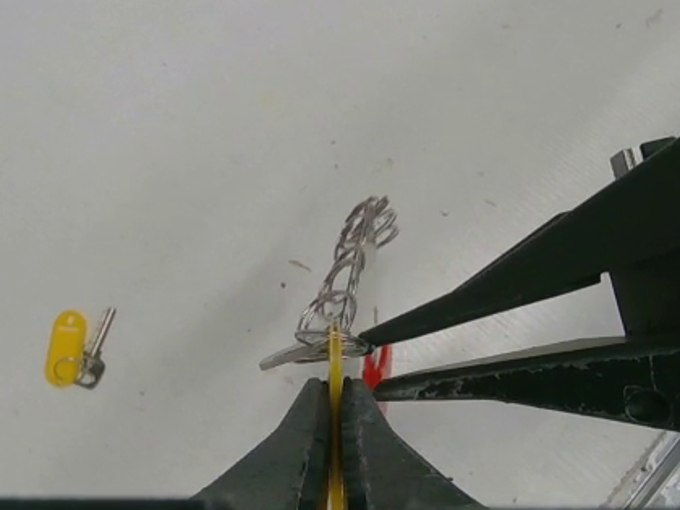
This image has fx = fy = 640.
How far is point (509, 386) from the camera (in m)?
0.15
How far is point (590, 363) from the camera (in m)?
0.14
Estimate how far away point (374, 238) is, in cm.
40.5
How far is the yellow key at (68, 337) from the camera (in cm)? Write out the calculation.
Physical size ~ 4.8 cm
Opposite edges: (60, 386), (73, 311)
Size in pixels = sqrt((73 - 60)**2 + (386 - 311)**2) = 76 px
Depth = focal length * physical size / size in pixels = 640 * 4.8 / 76 = 40.4 cm
